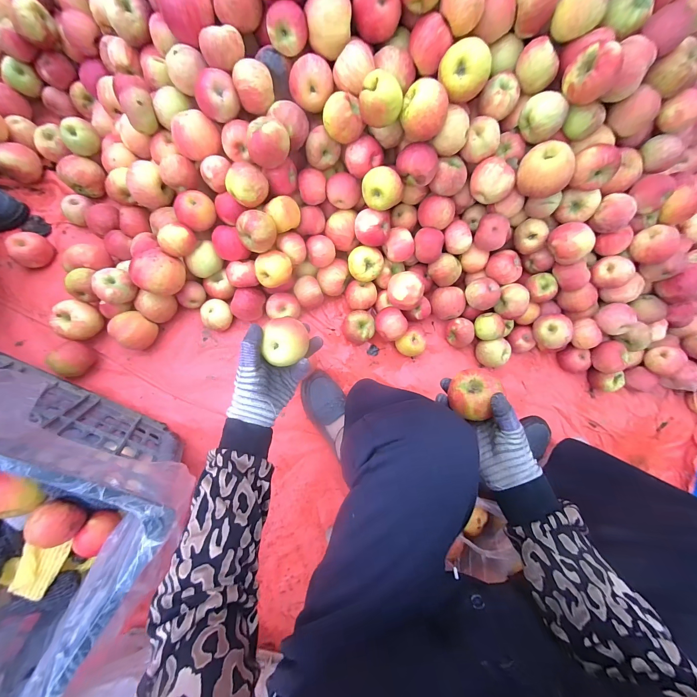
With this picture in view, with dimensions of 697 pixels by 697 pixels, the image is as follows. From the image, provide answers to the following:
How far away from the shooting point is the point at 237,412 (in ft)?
1.255

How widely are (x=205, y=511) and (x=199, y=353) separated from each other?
41.9 cm

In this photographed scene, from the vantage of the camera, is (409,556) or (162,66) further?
(162,66)

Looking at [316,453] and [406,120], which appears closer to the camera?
[406,120]

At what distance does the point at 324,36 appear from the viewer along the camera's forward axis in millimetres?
489

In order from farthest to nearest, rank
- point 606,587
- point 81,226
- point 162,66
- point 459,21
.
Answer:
point 81,226 → point 162,66 → point 459,21 → point 606,587

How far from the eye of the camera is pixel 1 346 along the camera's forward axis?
62.8 cm

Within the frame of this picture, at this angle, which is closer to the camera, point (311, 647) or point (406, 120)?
point (311, 647)

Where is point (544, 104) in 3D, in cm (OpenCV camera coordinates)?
(32.7, -40.6, 51.0)

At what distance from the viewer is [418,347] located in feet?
2.277

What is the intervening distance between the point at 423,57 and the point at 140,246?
62.6 cm

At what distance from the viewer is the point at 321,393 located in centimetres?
66.1

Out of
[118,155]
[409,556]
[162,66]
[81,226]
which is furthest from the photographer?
[81,226]

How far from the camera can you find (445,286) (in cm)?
70.6

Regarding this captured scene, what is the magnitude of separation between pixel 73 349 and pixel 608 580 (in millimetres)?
894

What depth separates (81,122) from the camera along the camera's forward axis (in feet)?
2.060

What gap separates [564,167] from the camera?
0.535 m

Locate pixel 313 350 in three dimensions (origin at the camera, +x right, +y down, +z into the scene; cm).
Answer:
(-4.9, 0.2, 42.4)

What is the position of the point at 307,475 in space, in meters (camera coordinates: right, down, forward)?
(-0.090, 0.277, 0.670)

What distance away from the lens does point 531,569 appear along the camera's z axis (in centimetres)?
35.6

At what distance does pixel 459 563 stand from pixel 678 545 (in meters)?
0.419

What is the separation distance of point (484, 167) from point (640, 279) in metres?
0.416

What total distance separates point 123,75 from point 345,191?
0.471 meters
